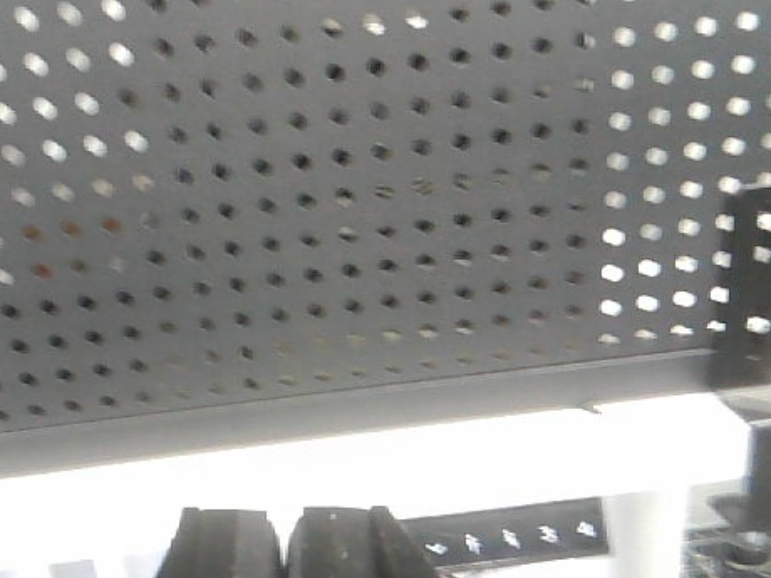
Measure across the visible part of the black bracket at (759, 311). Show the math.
Real size ≈ 14.7 cm
Opposite edges: (754, 188), (768, 528)
Apparent size = sqrt((768 - 754)^2 + (528 - 188)^2) = 340 px
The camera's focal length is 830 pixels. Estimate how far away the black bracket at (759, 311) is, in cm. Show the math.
Distance = focal length * real size / apparent size = 830 * 14.7 / 340 = 35.9 cm
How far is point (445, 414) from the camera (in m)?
0.382
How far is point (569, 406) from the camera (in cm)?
38.2
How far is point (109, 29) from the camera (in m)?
0.311
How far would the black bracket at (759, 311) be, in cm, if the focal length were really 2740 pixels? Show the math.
Distance = focal length * real size / apparent size = 2740 * 14.7 / 340 = 118.5 cm
